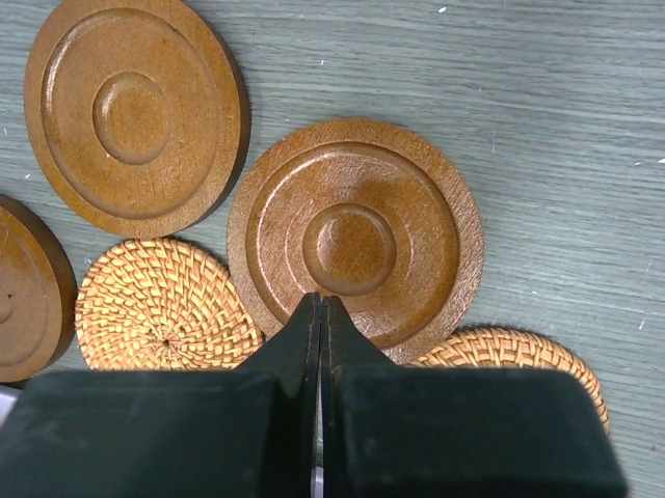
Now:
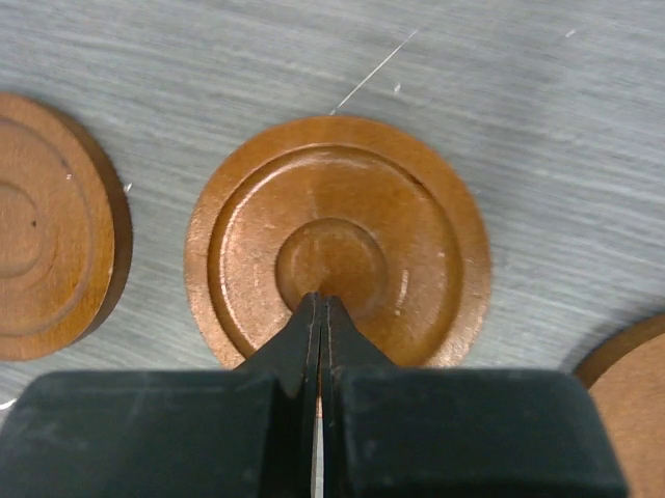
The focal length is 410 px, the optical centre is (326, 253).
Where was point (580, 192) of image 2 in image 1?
out of view
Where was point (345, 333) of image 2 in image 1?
on the gripper
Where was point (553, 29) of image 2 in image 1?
out of view
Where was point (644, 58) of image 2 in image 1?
out of view
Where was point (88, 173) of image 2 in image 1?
out of view
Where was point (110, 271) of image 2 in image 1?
out of view
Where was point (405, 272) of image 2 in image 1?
moved
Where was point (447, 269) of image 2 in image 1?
moved
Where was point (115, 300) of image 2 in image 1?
out of view
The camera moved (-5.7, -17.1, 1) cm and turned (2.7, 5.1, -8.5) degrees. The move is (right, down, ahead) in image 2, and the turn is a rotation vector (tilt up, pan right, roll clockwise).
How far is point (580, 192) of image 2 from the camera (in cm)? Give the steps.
Same point in image 1: out of view, so can't triangulate
Depth by eye: about 13.7 cm
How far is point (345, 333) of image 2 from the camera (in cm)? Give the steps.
Same point in image 1: it moves with the camera, so can't triangulate
Depth by eye: about 10.3 cm
